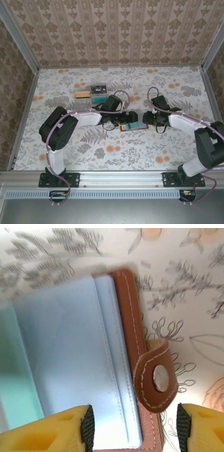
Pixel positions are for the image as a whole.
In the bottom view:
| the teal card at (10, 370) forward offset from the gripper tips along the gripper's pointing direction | 5.2cm |
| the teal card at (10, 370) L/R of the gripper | Left |
